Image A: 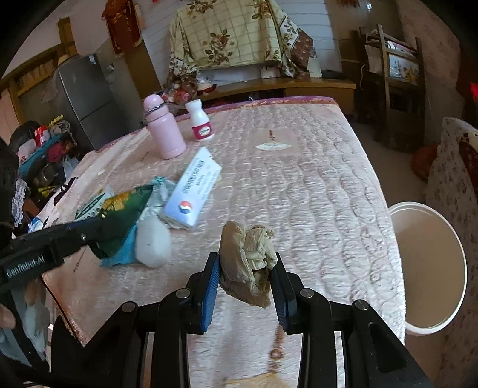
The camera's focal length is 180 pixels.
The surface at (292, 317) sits 2.6 inches from the camera.
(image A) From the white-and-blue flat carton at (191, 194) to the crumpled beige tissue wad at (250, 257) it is 6.6 inches.
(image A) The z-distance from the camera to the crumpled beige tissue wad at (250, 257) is 3.8 inches.
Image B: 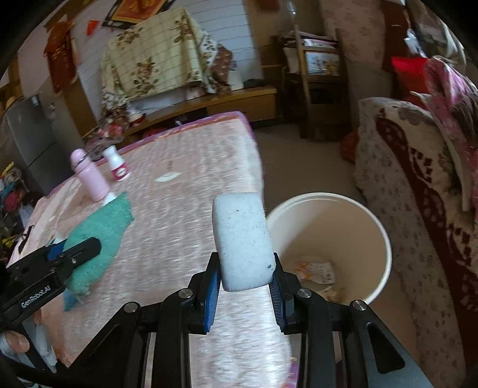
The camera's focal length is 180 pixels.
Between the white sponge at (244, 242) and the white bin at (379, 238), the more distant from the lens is the white bin.
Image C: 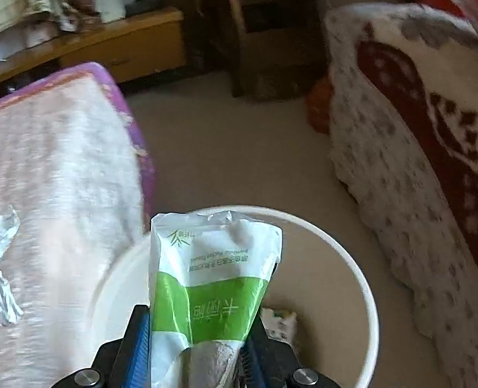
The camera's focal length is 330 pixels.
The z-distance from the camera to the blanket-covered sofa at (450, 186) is 15.5 inches.
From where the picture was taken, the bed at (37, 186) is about 11.7 inches away.
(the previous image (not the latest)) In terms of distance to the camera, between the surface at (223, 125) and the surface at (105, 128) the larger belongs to the surface at (105, 128).
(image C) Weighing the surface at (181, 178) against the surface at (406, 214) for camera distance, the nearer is the surface at (406, 214).
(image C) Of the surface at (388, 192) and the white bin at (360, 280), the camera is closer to the white bin at (360, 280).
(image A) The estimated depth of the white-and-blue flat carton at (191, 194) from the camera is 9.5 inches.
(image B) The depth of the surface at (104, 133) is 49.0 inches.
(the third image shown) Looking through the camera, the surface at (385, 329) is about 23.1 inches away.
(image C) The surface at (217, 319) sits 4.1 inches from the camera.
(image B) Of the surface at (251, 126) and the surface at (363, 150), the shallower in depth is the surface at (363, 150).
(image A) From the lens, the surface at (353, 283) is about 5.7 inches away.
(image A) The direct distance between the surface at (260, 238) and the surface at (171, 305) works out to 2.3 inches.
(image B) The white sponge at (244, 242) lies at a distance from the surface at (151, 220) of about 10.5 inches.
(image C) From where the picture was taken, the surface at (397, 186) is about 22.6 inches away.
